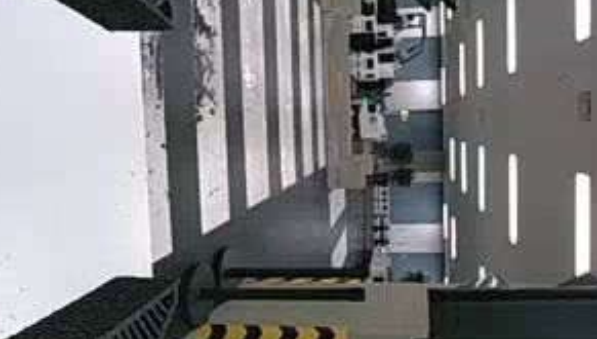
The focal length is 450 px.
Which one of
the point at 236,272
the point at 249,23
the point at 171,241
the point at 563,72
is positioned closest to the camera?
the point at 171,241

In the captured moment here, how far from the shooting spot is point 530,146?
16.686 ft

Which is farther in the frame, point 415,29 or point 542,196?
point 415,29

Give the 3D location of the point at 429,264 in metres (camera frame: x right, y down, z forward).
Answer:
(3.330, 2.384, 11.070)

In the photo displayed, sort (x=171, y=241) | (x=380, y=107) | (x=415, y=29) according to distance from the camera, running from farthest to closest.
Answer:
1. (x=415, y=29)
2. (x=380, y=107)
3. (x=171, y=241)

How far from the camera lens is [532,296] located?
142.4 cm

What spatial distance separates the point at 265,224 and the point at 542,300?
94.64 inches

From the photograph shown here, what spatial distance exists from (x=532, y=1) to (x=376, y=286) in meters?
4.05

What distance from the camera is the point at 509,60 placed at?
228.58 inches

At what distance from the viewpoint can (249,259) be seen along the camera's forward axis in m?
3.21

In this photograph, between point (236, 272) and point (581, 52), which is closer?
point (236, 272)

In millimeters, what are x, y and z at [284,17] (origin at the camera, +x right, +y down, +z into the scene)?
(-127, -1434, 4180)

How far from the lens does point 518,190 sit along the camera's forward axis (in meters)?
5.67

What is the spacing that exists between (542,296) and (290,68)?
11.206ft

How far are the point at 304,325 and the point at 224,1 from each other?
77.61 inches

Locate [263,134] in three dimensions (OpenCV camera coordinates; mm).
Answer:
(-263, -277, 3544)

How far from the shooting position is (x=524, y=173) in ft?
17.63

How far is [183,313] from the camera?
2.27 meters

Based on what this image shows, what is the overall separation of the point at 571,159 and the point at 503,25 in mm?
3059

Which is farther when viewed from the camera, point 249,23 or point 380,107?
point 380,107

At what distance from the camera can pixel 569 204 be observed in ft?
12.96

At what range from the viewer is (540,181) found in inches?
188.09

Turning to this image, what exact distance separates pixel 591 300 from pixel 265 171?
8.479 ft
